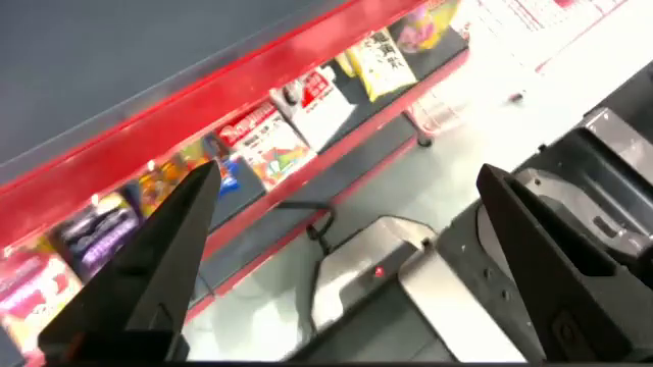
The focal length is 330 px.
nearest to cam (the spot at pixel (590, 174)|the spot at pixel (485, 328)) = the spot at pixel (485, 328)
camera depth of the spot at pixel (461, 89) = 141.1 centimetres
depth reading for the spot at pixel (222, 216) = 62.1 centimetres
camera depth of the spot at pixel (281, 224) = 107.3 centimetres
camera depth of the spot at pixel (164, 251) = 8.2 centimetres
